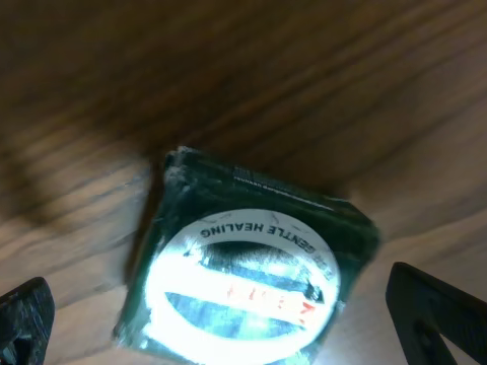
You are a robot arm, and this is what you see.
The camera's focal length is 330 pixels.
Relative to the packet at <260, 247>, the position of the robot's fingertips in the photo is lower.
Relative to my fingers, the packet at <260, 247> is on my right.
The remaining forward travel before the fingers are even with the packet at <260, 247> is 0.006 m.
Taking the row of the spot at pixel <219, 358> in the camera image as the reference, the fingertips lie above it.
